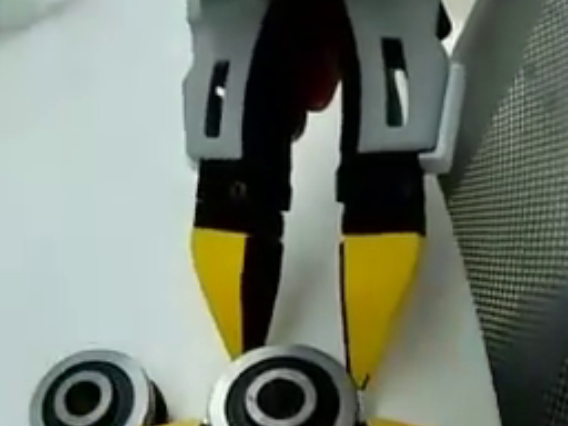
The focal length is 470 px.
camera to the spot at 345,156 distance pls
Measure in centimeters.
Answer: 13.1 centimeters
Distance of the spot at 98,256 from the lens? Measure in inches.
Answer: 7.9 inches
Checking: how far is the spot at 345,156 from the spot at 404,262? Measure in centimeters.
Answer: 3.4 centimeters
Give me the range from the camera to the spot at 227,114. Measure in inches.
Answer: 5.8 inches
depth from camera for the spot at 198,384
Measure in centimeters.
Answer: 14.7 centimeters
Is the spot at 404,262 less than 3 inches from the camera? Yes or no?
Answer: no
